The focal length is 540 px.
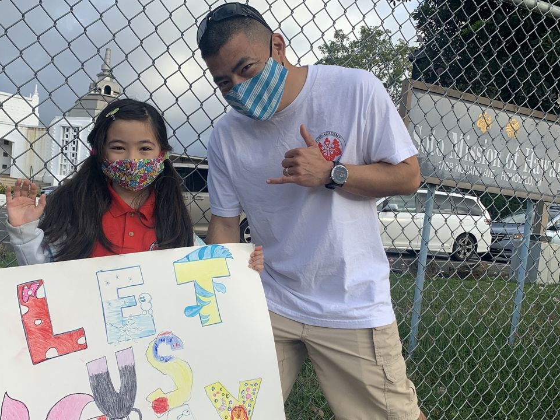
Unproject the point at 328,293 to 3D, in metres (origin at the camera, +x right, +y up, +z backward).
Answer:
(0.17, -0.29, -1.91)

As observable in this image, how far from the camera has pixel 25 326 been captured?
150 centimetres

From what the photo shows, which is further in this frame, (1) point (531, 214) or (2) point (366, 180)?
(1) point (531, 214)

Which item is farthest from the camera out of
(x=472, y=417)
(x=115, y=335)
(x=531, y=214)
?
(x=531, y=214)

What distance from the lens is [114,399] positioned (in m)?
1.54

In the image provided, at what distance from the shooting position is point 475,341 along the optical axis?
442cm

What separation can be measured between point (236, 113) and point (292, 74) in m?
0.27

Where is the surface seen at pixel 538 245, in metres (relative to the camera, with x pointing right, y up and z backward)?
(2.19, -0.30, -4.75)

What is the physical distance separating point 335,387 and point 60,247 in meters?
1.08

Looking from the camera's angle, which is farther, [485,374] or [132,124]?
[485,374]

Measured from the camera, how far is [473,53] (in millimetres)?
5313

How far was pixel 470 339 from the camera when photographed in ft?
14.7

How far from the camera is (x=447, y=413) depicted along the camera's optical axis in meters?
3.40

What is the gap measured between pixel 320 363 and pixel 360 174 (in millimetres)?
713

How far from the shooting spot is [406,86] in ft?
9.58

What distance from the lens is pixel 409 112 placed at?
2963 mm

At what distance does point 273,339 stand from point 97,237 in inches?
27.2

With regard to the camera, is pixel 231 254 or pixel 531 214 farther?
pixel 531 214

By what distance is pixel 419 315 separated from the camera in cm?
361

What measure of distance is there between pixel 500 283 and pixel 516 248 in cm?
486

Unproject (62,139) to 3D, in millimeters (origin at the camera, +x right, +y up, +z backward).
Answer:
(-939, 307, -2293)

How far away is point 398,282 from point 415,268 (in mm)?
6730

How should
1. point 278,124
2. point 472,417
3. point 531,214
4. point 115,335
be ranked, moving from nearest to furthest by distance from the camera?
point 115,335 → point 278,124 → point 472,417 → point 531,214
